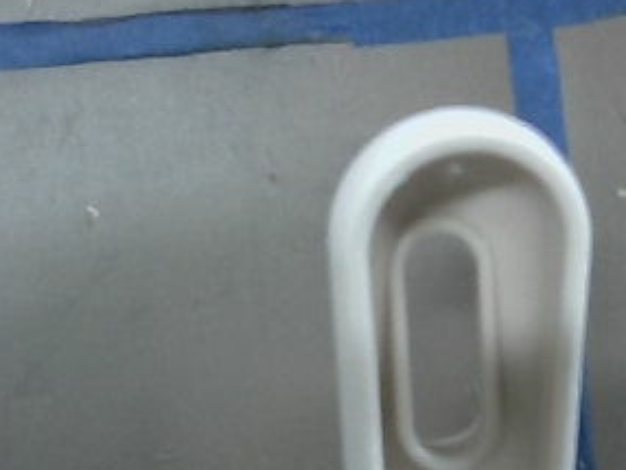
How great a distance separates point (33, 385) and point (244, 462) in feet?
0.16

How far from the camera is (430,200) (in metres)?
0.14

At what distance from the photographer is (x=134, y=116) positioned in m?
0.22

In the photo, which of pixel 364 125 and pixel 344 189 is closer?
pixel 344 189

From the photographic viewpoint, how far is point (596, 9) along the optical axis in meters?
0.22

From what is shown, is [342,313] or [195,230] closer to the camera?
[342,313]

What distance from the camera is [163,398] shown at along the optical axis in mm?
222

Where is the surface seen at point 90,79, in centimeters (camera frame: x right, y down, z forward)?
(-4.7, -3.3, 22.3)

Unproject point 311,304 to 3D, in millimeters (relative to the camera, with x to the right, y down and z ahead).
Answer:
(0, 15, 220)

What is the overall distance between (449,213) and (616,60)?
0.09 metres

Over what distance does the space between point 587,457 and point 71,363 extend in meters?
0.11

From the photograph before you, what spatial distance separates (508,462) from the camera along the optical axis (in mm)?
156

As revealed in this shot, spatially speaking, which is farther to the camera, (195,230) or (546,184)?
(195,230)

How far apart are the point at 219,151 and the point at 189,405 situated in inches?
2.16

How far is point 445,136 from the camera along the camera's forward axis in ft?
0.44

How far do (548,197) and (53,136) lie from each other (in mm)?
120

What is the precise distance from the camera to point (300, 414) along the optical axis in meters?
0.22

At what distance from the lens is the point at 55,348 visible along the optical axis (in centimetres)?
22.3

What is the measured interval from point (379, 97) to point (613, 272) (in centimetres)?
6.3

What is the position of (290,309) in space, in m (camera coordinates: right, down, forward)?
(-0.005, 0.016, 0.220)

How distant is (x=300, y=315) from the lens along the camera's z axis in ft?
0.72
